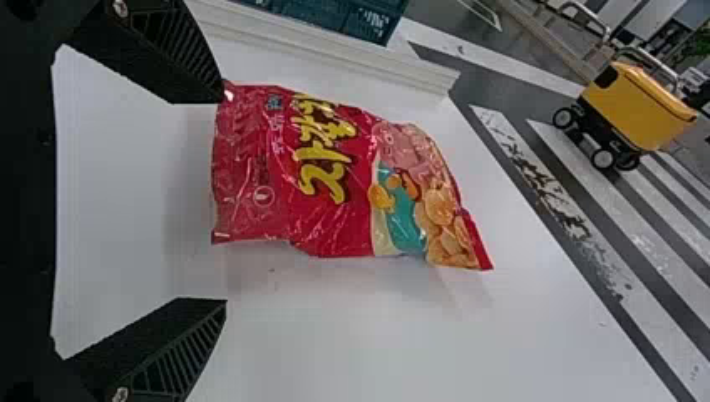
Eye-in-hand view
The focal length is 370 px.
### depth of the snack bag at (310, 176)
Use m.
0.254 metres

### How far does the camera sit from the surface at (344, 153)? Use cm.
27.6 centimetres

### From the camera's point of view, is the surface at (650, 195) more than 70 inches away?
yes

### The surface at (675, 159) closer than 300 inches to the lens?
yes

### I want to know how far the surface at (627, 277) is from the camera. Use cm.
211.2 centimetres

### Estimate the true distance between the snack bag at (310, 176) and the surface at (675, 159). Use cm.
628.2 centimetres

